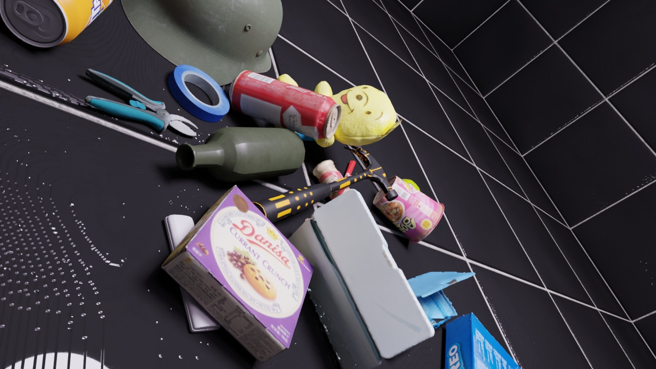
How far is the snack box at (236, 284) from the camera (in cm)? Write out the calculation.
Opposite edges: (180, 241), (289, 346)
Actual span across the view ~ 16.6 cm
Span in pixels = sqrt((289 - 180)**2 + (346 - 241)**2) = 151 px
Focal length ~ 470 px
Depth = focal length * actual span / span in pixels = 470 * 16.6 / 151 = 51.7 cm
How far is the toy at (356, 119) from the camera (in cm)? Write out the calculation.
Opposite edges: (315, 86), (400, 121)
Actual span across the view ~ 15.9 cm
Span in pixels = sqrt((400 - 315)**2 + (121 - 86)**2) = 92 px
Depth = focal length * actual span / span in pixels = 470 * 15.9 / 92 = 81.2 cm
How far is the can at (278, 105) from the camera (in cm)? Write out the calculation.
Opposite edges: (230, 86), (339, 124)
Actual span across the view ~ 17.6 cm
Span in pixels = sqrt((339 - 230)**2 + (124 - 86)**2) = 115 px
Depth = focal length * actual span / span in pixels = 470 * 17.6 / 115 = 71.9 cm
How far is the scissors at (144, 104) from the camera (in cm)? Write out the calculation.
Opposite edges: (88, 77), (196, 125)
Actual span across the view ~ 14.4 cm
Span in pixels = sqrt((196 - 88)**2 + (125 - 77)**2) = 118 px
Depth = focal length * actual span / span in pixels = 470 * 14.4 / 118 = 57.4 cm
